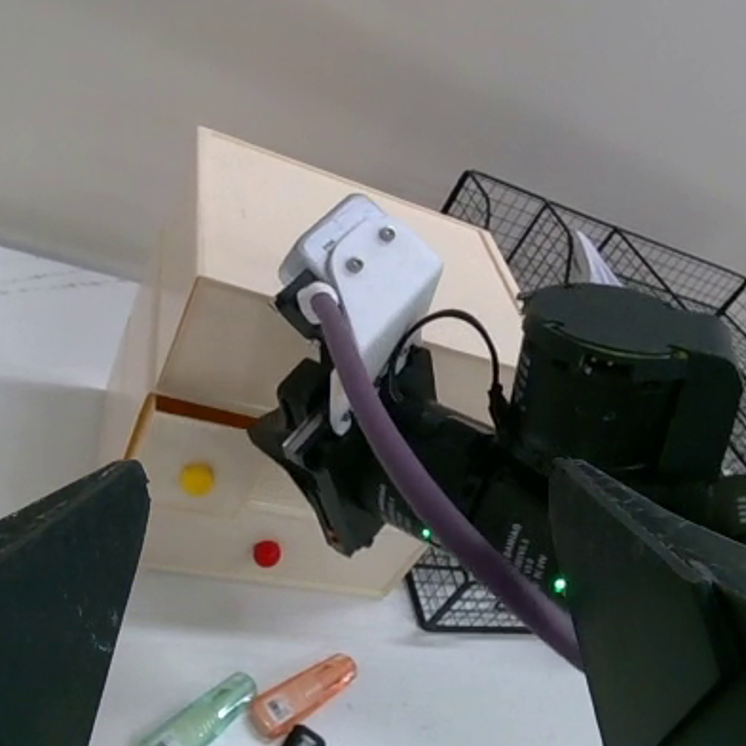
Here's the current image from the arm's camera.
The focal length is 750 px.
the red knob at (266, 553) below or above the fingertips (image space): Below.
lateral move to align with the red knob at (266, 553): 65 millimeters to the left.
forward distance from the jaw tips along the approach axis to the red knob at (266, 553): 152 millimeters.
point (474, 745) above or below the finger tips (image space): Below.
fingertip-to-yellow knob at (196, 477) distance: 313 millimeters.
